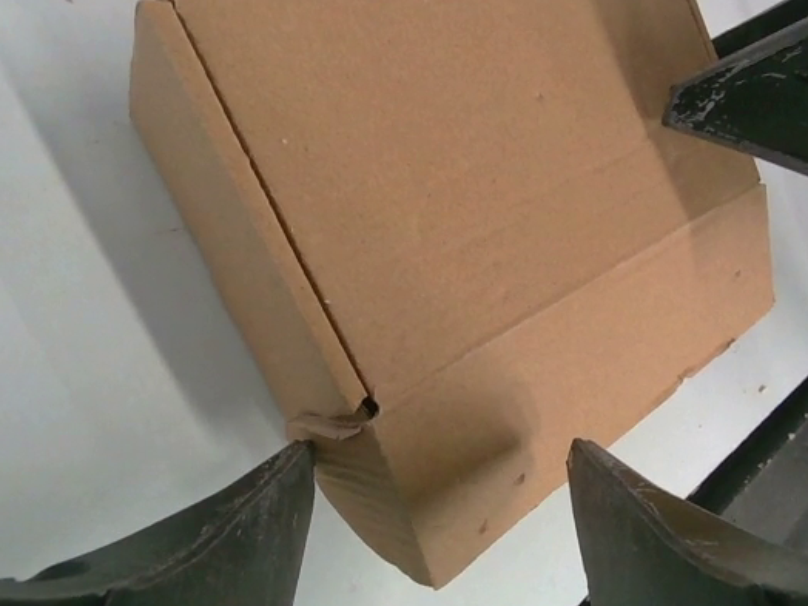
Hey, is the box at (457, 222) within 4 centimetres of your fingertips right now? Reply YES or NO.
=> NO.
